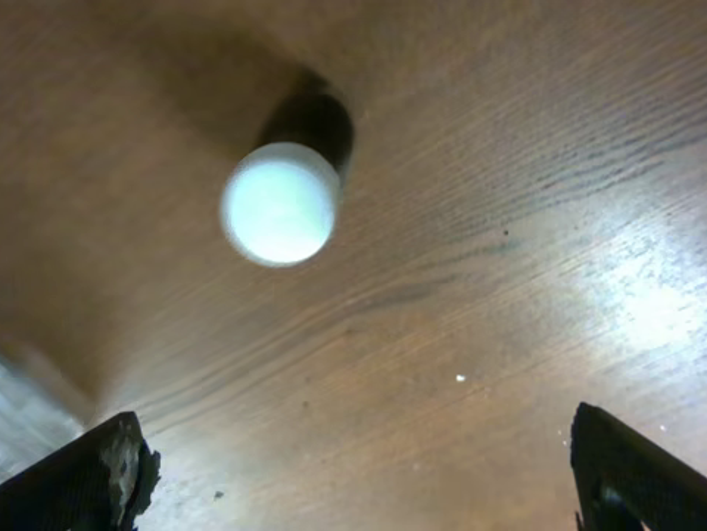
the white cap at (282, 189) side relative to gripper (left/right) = left
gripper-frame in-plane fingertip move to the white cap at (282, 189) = left 1.4 cm, up 3.8 cm
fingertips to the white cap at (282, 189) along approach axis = 4.4 cm
